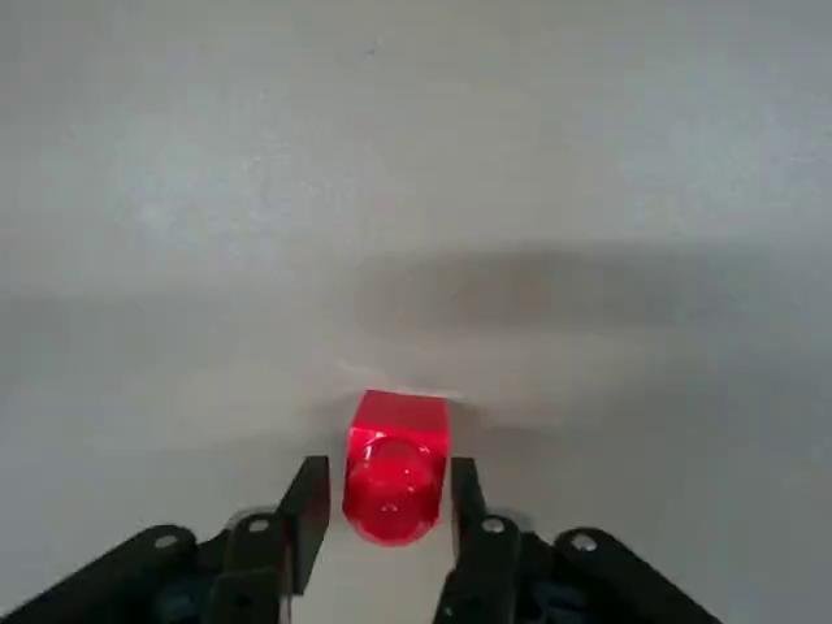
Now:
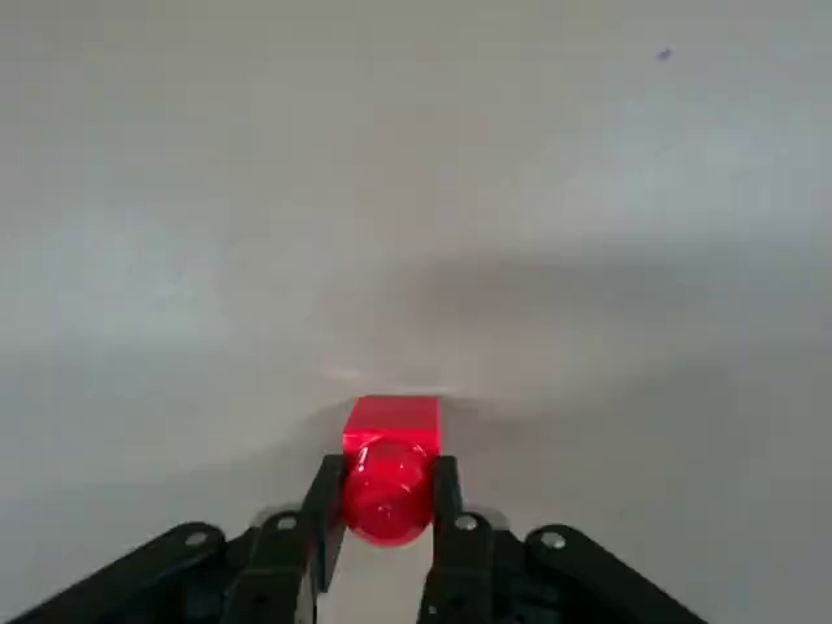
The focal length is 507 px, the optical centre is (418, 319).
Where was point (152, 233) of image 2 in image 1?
out of view
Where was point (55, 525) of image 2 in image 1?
[360, 228]
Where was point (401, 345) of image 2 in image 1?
[782, 61]
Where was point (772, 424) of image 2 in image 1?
out of view
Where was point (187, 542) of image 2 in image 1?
on the gripper
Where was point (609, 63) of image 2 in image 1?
out of view
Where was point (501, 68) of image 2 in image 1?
out of view
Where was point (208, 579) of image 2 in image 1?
on the gripper
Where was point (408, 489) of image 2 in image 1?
moved
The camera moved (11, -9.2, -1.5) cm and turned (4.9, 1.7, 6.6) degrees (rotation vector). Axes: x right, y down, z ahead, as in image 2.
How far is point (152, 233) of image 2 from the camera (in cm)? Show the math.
Same point in image 1: out of view, so can't triangulate
Depth ≈ 18.3 cm
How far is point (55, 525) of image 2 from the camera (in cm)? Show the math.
Same point in image 1: (360, 228)
Lens distortion: small
With the camera's turn undone = (360, 228) rotated by (-4.9, -1.7, -6.6) degrees = (338, 280)
Shift in x = 338 - 55 = 283 px
Pixels from centre = 338 - 418 = -80 px
Depth = (focal length · move right - pixels from centre · move ahead) / shift = (507 · 11 - (-80) · (-1.5)) / 283 = (5577 - 120) / 283 = 5457 / 283 = 19.3 cm
